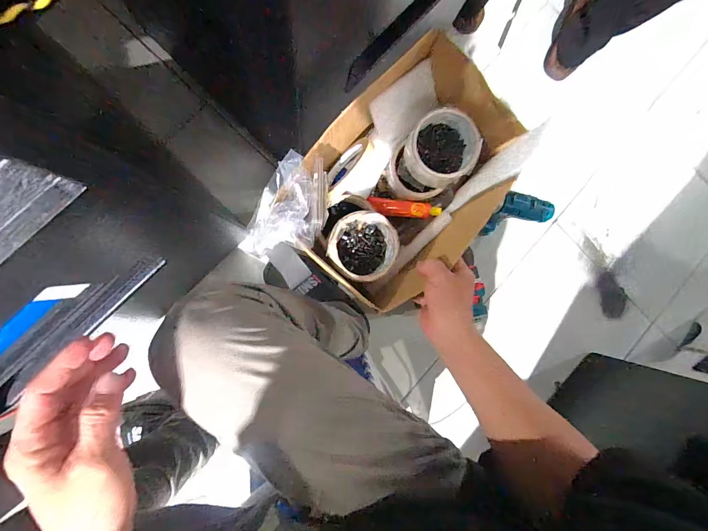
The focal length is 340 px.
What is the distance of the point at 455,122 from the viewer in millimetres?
440

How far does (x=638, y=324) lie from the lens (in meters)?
0.924

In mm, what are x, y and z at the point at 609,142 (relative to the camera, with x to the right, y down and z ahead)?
(697, -335, 917)

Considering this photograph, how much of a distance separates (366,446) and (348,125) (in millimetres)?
381

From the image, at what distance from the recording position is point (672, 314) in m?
0.926

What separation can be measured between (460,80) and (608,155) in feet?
2.268

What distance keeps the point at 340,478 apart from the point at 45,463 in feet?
0.811

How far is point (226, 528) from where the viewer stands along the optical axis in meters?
0.376

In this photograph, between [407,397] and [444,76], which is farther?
[407,397]

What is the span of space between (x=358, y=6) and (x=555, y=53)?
1.649 feet

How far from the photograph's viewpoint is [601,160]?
2.826 ft

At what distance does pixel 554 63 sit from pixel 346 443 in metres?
0.985

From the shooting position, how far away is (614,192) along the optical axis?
869 millimetres

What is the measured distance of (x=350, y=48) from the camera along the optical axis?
29.64 inches

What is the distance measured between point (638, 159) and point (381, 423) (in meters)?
0.976

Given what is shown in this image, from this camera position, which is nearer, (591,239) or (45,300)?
(45,300)

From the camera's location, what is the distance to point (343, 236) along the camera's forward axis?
1.468ft

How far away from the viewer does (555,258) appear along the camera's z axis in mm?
883

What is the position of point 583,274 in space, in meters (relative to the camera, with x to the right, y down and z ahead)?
(0.601, 0.024, 0.881)

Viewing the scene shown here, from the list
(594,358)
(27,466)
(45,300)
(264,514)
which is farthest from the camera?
(594,358)

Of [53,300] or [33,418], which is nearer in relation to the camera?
[33,418]

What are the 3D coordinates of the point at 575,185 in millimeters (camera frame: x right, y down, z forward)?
(569, -205, 864)

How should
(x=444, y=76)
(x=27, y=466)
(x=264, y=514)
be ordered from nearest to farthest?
(x=27, y=466) → (x=264, y=514) → (x=444, y=76)
